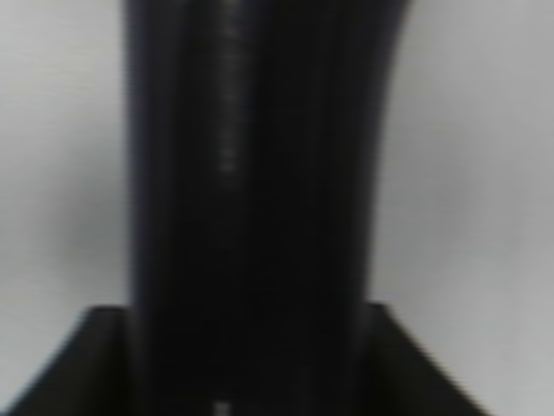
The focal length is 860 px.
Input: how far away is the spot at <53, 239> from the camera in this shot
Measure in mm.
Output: Estimated at 168 mm.
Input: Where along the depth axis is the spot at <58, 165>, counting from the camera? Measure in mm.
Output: Looks like 164 mm.
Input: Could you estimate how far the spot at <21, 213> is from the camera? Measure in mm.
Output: The camera is 166 mm from the spot at <21, 213>.
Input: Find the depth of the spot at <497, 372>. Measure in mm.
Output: The depth is 188 mm.
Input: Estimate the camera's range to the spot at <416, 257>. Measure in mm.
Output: 179 mm from the camera.
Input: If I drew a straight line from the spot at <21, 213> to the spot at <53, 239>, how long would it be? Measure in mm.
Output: 8 mm or so.
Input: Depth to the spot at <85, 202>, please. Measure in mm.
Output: Around 167 mm.
